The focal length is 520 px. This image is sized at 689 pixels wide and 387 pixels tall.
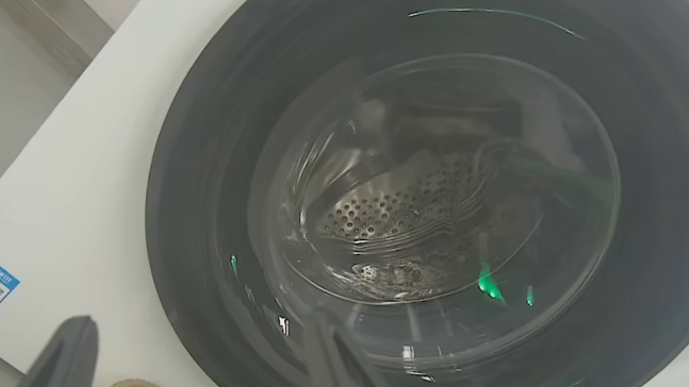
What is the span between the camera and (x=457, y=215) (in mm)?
532

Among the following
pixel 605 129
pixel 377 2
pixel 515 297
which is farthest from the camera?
pixel 515 297

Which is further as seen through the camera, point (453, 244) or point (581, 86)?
point (453, 244)

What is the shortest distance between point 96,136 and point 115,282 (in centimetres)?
14.9

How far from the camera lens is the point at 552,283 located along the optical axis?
0.530m

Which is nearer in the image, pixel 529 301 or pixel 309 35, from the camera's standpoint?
pixel 309 35

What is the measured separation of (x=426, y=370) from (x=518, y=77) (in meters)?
0.286

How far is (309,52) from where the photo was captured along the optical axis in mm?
401

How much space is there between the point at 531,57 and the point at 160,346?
1.372 ft

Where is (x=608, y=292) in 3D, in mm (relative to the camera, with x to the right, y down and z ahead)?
(228, 91, 512)

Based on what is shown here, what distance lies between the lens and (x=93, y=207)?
0.442 metres

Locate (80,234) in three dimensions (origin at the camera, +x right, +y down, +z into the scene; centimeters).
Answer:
(-24.4, 3.6, 45.1)

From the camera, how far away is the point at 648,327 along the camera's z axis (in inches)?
20.12

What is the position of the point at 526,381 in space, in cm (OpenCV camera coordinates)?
(17.4, 18.3, 53.5)

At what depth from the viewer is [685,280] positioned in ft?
1.614

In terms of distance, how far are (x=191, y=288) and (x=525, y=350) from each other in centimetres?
32.5

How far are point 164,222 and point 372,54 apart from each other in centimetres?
20.8

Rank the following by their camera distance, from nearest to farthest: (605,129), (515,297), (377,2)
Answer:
(377,2), (605,129), (515,297)

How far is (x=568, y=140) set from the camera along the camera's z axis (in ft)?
1.566

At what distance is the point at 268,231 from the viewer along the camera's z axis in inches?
19.35

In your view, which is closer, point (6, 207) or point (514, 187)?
point (6, 207)

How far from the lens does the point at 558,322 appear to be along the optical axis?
529 mm

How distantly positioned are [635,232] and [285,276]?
0.976ft
